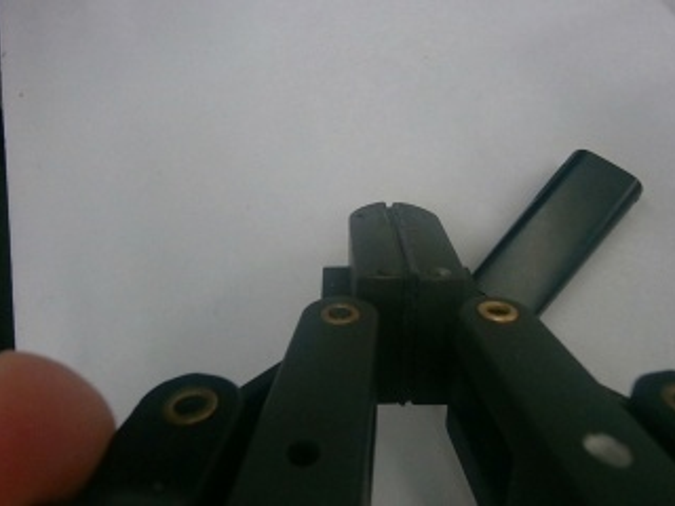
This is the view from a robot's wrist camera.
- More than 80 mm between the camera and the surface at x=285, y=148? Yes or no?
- Yes
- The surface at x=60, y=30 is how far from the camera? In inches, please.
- Approx. 6.8 in
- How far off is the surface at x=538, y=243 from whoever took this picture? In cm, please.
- Approx. 9.9 cm
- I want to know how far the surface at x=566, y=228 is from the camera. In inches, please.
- Approx. 3.9 in
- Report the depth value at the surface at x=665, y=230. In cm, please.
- Approx. 10.5 cm
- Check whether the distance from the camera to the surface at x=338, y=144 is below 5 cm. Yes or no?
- No
